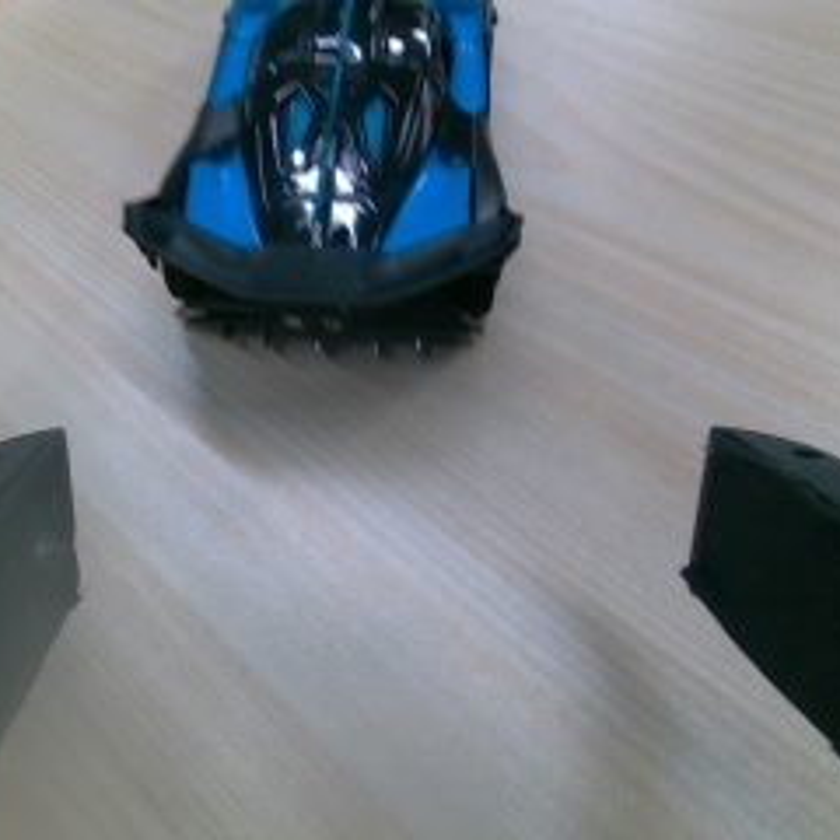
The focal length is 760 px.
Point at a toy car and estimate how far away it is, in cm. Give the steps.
Pixel: (327, 225)
Endpoints: (169, 173), (498, 173)
Span in pixels = 498 - 169 = 329 px
True span: about 6.2 cm
Depth = focal length * true span / span in pixels = 760 * 6.2 / 329 = 14.3 cm
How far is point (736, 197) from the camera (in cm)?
17.0
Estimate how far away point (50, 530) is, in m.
0.092
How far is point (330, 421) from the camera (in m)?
0.145
